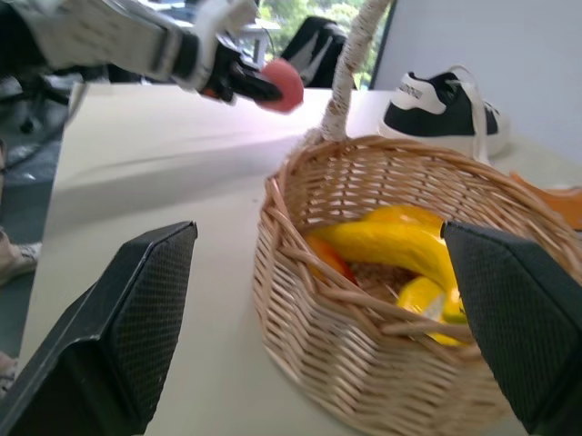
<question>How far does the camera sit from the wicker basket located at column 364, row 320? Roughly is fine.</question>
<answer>About 6 in.</answer>
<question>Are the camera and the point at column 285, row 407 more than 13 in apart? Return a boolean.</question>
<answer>False</answer>
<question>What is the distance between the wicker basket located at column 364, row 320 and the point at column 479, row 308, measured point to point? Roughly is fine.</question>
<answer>About 3 in.</answer>
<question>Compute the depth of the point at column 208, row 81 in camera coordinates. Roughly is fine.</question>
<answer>About 15 in.</answer>
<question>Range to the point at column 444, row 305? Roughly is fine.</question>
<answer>About 8 in.</answer>
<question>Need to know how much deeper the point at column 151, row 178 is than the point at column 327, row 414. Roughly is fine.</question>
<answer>About 7 in.</answer>
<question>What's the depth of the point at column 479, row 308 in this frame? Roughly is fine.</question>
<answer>About 3 in.</answer>
